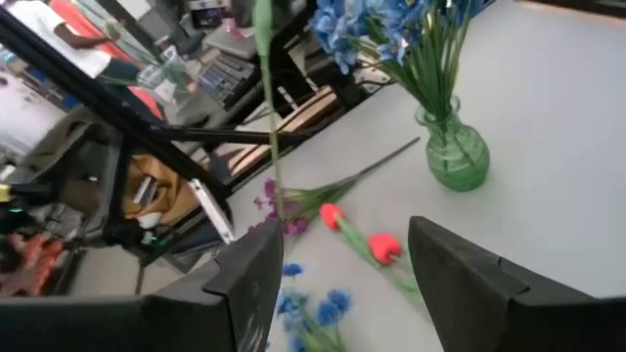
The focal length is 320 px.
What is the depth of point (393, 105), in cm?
61.6
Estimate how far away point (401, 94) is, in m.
0.621
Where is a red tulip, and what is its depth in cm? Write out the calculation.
Position in the image: (385, 248)
Opposite edges: (372, 236), (393, 256)
Apparent span = √((393 - 372)² + (256 - 236)²) = 29 px
True span ≈ 3.9 cm
Distance from the camera = focal length × true span / apparent span = 320 × 3.9 / 29 = 43.0 cm
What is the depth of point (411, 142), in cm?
53.8
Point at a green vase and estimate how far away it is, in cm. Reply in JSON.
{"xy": [457, 151], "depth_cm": 38.3}
